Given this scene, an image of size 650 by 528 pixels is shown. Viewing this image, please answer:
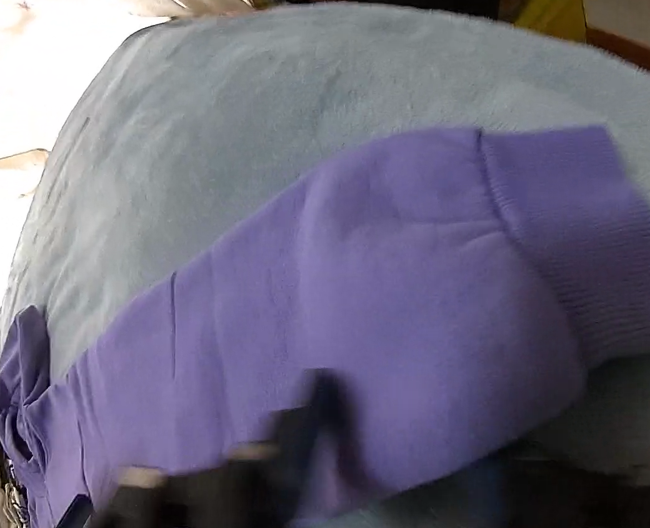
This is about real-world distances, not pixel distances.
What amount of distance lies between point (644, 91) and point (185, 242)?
25.4 cm

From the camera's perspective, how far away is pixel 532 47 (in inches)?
5.65

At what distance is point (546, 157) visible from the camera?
0.332ft

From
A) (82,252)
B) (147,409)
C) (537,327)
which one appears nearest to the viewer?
(537,327)

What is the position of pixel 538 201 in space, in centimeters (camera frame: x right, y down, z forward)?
(5.8, -1.8, 9.4)

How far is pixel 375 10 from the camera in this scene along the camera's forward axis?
0.712ft

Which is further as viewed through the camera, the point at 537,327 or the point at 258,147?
the point at 258,147

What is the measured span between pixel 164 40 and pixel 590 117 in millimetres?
584

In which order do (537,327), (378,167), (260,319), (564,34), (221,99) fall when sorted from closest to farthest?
(537,327) < (378,167) < (260,319) < (221,99) < (564,34)

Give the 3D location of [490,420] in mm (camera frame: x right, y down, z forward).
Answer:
(34, 33, 70)

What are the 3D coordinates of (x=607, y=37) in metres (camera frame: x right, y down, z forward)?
(0.546, -0.482, 0.521)

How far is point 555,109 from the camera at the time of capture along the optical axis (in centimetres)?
12.3

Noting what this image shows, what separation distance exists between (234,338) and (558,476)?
5.56 inches

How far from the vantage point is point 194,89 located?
31.0 cm

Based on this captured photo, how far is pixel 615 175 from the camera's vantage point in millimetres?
89

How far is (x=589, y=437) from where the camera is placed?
0.257ft

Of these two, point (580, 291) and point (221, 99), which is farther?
point (221, 99)

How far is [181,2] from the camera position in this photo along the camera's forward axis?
86.4cm

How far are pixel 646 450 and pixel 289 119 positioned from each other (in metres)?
0.22

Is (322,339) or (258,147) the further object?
(258,147)

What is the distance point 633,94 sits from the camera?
0.11 metres

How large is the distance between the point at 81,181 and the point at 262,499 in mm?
589

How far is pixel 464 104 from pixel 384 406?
0.411ft
